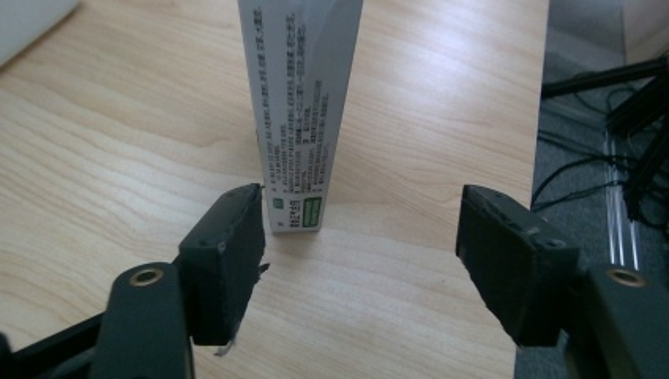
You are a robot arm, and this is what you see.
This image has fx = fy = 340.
Need depth of the box near 305,111 from the camera. Use cm. Leave out the unit.
Answer: 10.8
distance camera point 392,303
Use cm. Leave out the unit.
Answer: 18.1
Distance of point 272,202 from the lens in cm? Leave out the unit.
Answer: 15.7
How long would a straight line from the box near 305,111 to point 272,202 be in cm? Leave out the unit.
Answer: 6.1
